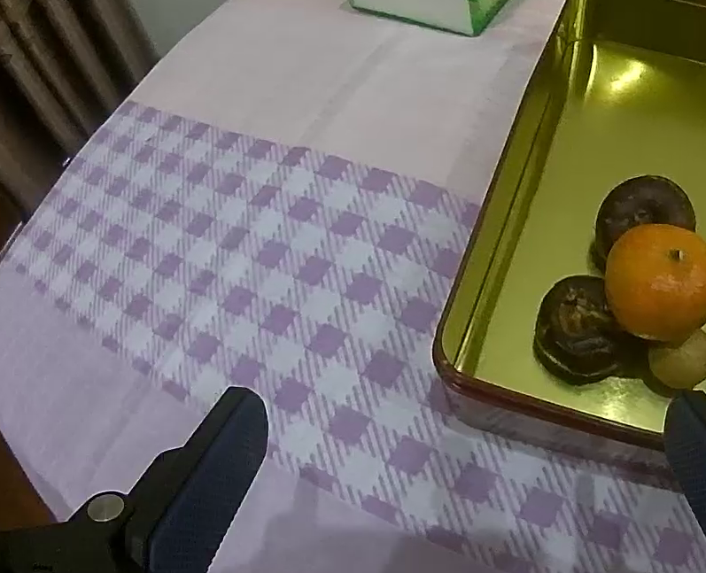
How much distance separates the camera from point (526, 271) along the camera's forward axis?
0.698ft

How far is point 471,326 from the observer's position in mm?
202

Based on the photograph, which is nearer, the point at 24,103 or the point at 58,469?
the point at 58,469

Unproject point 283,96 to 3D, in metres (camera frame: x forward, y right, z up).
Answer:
(0.302, -0.043, 0.109)

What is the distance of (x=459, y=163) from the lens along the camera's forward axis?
0.246m

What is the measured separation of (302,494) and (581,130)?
20.7 cm

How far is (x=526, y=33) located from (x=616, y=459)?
0.797 ft

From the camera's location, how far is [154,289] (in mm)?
258

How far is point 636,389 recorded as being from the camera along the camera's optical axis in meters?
0.179

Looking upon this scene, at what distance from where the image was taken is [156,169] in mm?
299

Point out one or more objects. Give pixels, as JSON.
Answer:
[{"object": "gold tin tray", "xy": [507, 211]}]

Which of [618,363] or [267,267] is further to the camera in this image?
[267,267]

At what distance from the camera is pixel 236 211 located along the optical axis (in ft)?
0.875

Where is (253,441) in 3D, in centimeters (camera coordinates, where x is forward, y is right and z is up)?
(11.2, -2.2, -3.3)

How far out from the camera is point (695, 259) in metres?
0.144

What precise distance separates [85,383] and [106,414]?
2.3 cm

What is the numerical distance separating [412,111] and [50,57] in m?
0.910
